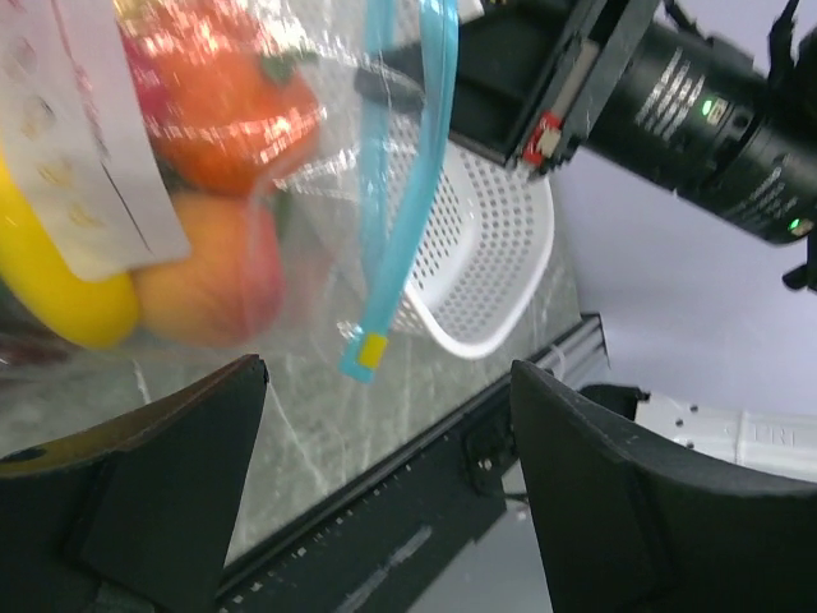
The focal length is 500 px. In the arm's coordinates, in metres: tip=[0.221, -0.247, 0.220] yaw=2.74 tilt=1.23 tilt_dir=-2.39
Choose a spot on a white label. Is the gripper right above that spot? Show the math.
White label: at (89, 142)
Spot straight below the gripper: (128, 375)
Gap right in the image ≈ -0.068 m
Gap up in the image ≈ 0.067 m
Image right, in the arm's axes = (cos(yaw), sin(yaw)) = (cos(2.74), sin(2.74)) = (-0.920, 0.391)
Image up, in the arm's axes = (-sin(yaw), cos(yaw)) = (-0.391, -0.920)
Move = gap right × image right + gap up × image up = -0.068 × (-0.920, 0.391) + 0.067 × (-0.391, -0.920) = (0.036, -0.088) m
Target = tip + move = (0.221, -0.247) + (0.036, -0.088) = (0.257, -0.335) m
Distance to move = √(0.036² + (-0.088)²) = 0.095 m
Lined up (within 0.02 m)? 0.095 ≥ 0.02, so no
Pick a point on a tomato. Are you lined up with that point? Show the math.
Tomato: at (224, 107)
Spot straight below the gripper: (128, 375)
Gap right in the image ≈ -0.031 m (measured in the arm's xy plane; from this camera angle, the point appears right of the landing spot)
Gap up in the image ≈ 0.091 m
Image right, in the arm's axes = (cos(yaw), sin(yaw)) = (cos(2.74), sin(2.74)) = (-0.920, 0.391)
Image up, in the arm's axes = (-sin(yaw), cos(yaw)) = (-0.391, -0.920)
Move = gap right × image right + gap up × image up = -0.031 × (-0.920, 0.391) + 0.091 × (-0.391, -0.920) = (-0.007, -0.096) m
Target = tip + move = (0.221, -0.247) + (-0.007, -0.096) = (0.214, -0.343) m
Distance to move = √((-0.007)² + (-0.096)²) = 0.096 m
Lined up (within 0.02 m)? 0.096 ≥ 0.02, so no
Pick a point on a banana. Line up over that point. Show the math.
Banana: at (64, 300)
Spot straight below the gripper: (128, 375)
Gap right in the image ≈ -0.064 m
Gap up in the image ≈ 0.021 m
Image right, in the arm's axes = (cos(yaw), sin(yaw)) = (cos(2.74), sin(2.74)) = (-0.920, 0.391)
Image up, in the arm's axes = (-sin(yaw), cos(yaw)) = (-0.391, -0.920)
Move = gap right × image right + gap up × image up = -0.064 × (-0.920, 0.391) + 0.021 × (-0.391, -0.920) = (0.051, -0.044) m
Target = tip + move = (0.221, -0.247) + (0.051, -0.044) = (0.272, -0.291) m
Distance to move = √(0.051² + (-0.044)²) = 0.067 m
Already lined up (within 0.02 m)? 0.067 ≥ 0.02, so no
